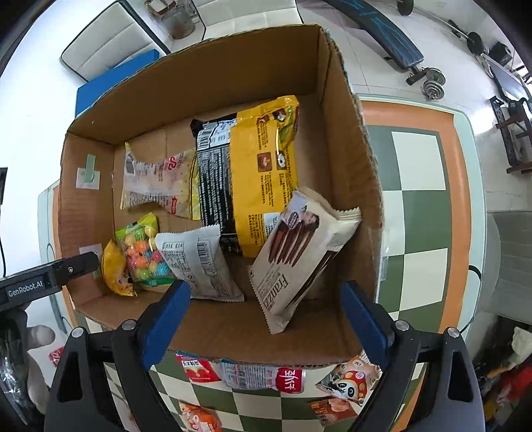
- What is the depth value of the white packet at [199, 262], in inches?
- It's 7.2 in away.
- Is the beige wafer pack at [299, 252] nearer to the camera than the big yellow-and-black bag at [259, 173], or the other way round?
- The beige wafer pack is in front.
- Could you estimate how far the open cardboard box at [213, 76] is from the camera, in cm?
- The depth is 15.3 cm.
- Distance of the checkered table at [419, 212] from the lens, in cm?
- Estimated at 18.5 cm.
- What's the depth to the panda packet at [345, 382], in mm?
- It's 193 mm away.
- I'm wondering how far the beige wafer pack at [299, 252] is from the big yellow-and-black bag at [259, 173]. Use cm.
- I'd say 7.5 cm.
